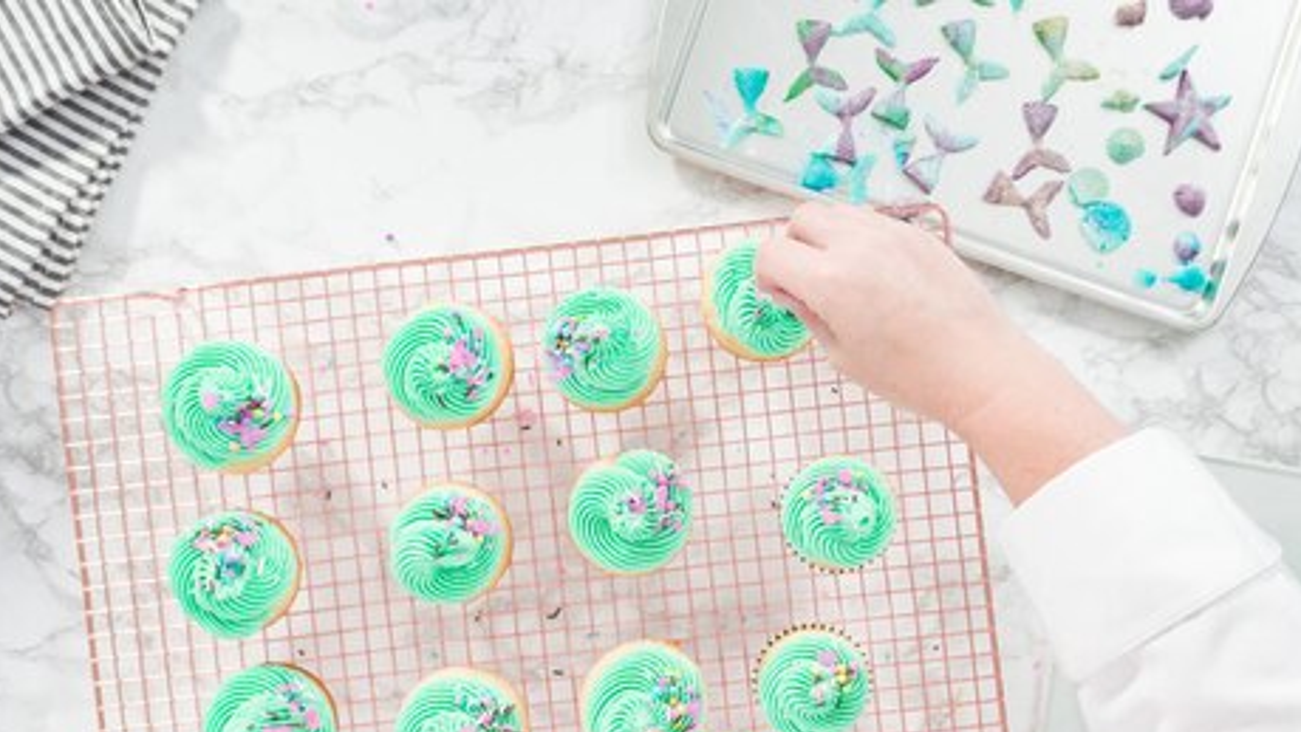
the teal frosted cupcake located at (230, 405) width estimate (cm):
6.2
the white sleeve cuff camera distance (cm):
86.0
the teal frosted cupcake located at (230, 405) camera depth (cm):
103.7
